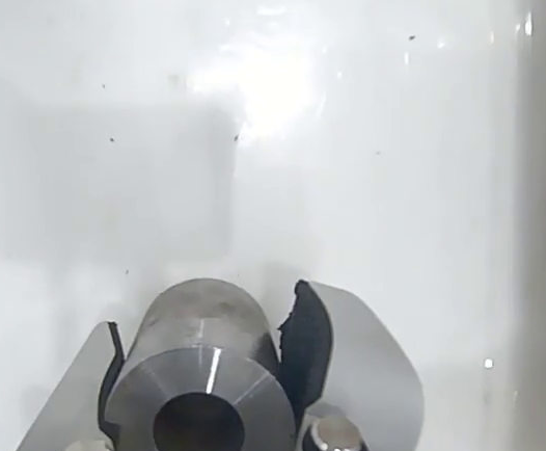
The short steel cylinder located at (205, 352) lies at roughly 3 inches from the camera.
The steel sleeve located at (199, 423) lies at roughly 4 inches from the camera.
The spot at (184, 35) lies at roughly 5 inches from the camera.
